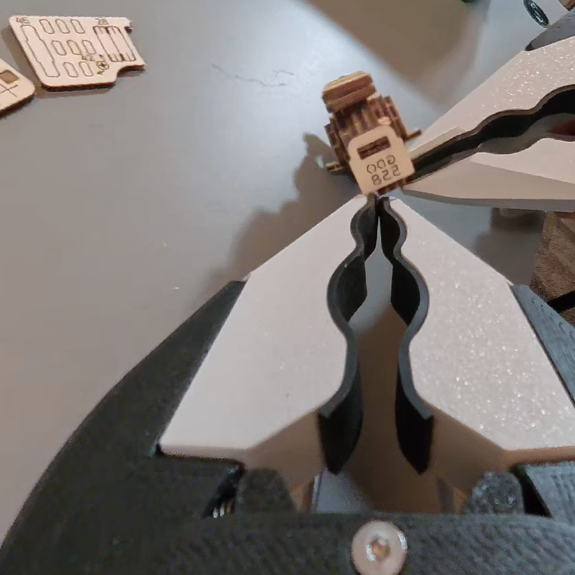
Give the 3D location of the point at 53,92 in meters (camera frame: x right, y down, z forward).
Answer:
(-0.072, -0.065, 0.163)

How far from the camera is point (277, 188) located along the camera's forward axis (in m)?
0.182

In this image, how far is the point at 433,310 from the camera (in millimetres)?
85

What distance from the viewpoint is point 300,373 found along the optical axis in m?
0.079

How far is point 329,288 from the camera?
0.094m

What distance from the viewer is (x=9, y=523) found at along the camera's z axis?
0.124 meters

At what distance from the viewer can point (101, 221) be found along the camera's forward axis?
154 millimetres

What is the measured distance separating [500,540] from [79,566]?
0.158ft

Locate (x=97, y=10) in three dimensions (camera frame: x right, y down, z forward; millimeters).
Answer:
(-67, -105, 180)

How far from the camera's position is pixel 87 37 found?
171mm

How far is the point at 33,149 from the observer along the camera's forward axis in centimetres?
15.4

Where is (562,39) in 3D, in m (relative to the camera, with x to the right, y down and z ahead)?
(0.099, -0.090, 0.138)

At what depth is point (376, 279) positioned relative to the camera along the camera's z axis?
0.185 meters

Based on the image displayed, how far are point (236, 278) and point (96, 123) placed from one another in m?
0.069
